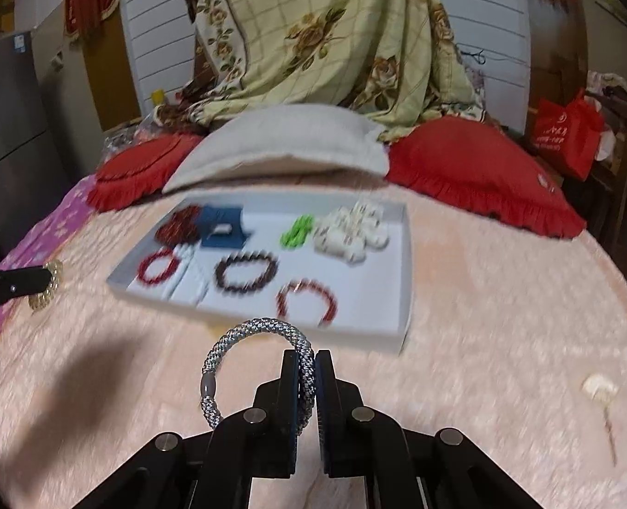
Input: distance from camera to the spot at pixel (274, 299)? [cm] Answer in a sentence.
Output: Measured from the camera, the spot at pixel (274, 299) is 27.8cm away.
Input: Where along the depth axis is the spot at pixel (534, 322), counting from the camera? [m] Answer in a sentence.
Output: Looking through the camera, the spot at pixel (534, 322) is about 0.225m away.
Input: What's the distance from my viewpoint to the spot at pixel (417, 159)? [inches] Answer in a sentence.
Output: In this image, the depth of the spot at pixel (417, 159) is roughly 18.4in.
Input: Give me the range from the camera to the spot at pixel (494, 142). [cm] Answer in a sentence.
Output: The spot at pixel (494, 142) lies at roughly 41.4cm from the camera.
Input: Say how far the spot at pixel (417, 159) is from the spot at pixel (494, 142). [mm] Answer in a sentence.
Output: Measured in 3D, the distance from the spot at pixel (417, 159) to the spot at pixel (494, 142) is 158mm.
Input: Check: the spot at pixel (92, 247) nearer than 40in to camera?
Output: yes
